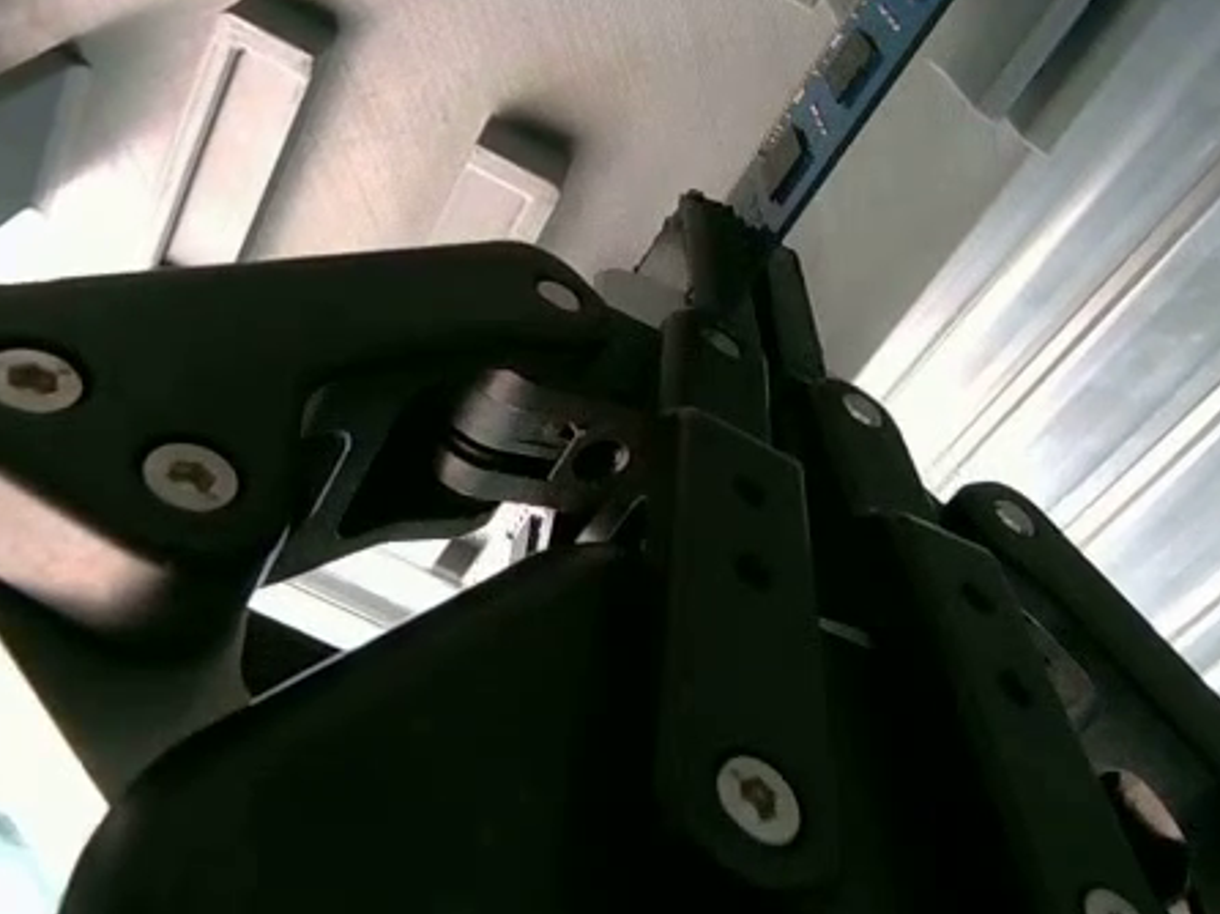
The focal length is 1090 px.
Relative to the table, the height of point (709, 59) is 0.0 cm.
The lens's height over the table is 19.6 cm.
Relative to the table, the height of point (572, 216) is 0.0 cm.
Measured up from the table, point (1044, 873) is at 15.2 cm.
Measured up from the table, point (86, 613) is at 14.1 cm.
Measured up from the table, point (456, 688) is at 14.4 cm.
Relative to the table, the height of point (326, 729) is 15.0 cm.
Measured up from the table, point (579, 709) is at 14.3 cm.
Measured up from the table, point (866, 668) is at 12.8 cm.
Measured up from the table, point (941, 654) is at 13.2 cm.
